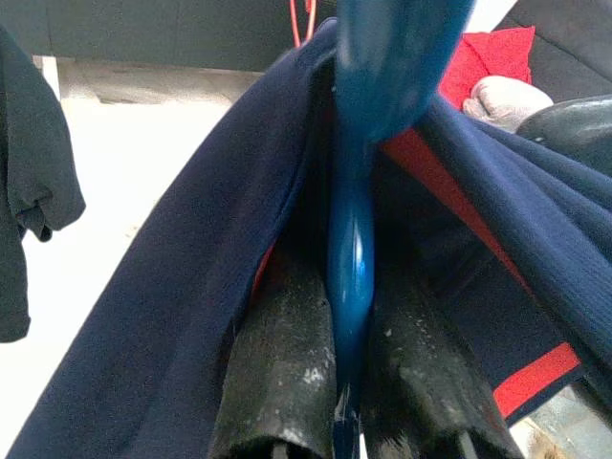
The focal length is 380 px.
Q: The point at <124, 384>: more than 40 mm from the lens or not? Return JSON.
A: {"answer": true}
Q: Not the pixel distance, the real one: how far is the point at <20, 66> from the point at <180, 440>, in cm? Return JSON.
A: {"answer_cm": 45.5}
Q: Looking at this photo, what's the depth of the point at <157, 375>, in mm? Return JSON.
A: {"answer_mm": 89}
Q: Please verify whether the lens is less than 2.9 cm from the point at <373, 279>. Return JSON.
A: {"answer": false}
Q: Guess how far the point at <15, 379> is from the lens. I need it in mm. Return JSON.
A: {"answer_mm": 714}
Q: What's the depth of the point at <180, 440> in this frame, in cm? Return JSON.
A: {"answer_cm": 9.0}
